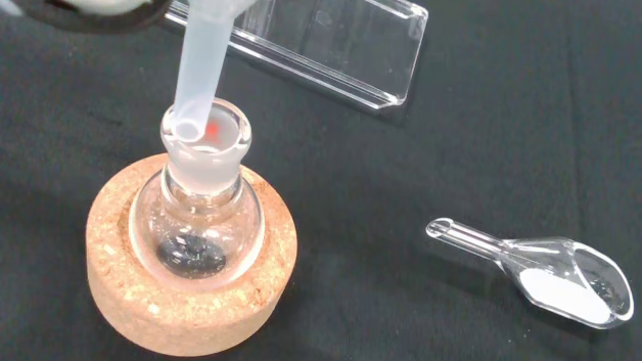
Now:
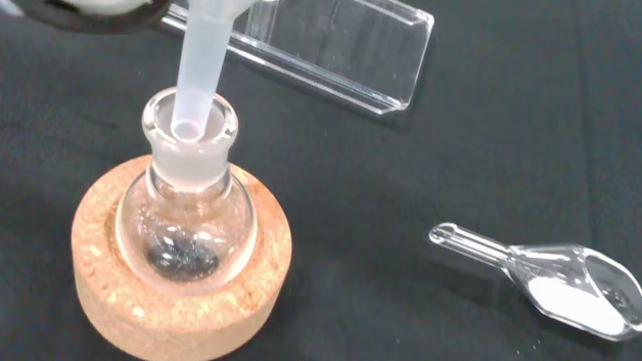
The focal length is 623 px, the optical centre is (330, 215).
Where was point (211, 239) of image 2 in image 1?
[219, 237]
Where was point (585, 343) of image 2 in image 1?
[572, 331]
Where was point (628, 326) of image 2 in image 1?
[613, 316]
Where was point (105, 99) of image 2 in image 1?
[109, 96]
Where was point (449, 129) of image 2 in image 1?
[443, 123]
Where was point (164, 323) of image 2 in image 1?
[178, 319]
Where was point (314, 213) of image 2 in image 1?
[315, 208]
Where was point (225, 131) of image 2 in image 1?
[239, 141]
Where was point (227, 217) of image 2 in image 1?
[236, 217]
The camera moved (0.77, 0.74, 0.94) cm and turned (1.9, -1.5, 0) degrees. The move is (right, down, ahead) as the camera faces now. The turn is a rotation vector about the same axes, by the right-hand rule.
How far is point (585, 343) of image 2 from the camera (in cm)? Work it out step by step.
Match in image 1: (572, 331)
Lens distortion: small
Without the rotation = (572, 331) rotated by (-1.9, 1.5, 0) degrees = (593, 354)
Disparity in y = 354 - 343 = 11 px
Pixels from centre = 354 - 215 = 139 px
Depth = (focal length * move down - pixels from centre * move ahead) / disparity = (623 * 0.74 - 139 * 0.94) / 11 = (461.02 - 130.66) / 11 = 330.36 / 11 = 30.0 cm
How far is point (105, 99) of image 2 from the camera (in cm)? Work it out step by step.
Match in image 1: (109, 96)
Lens distortion: small
Without the rotation = (109, 96) rotated by (-1.9, 1.5, 0) degrees = (128, 118)
Disparity in x = 128 - 105 = 23 px
Pixels from centre = 128 - 330 = -202 px
Depth = (focal length * move right - pixels from centre * move ahead) / disparity = (623 * 0.77 - (-202) * 0.94) / 23 = (479.71 - (-189.88)) / 23 = 669.59 / 23 = 29.1 cm
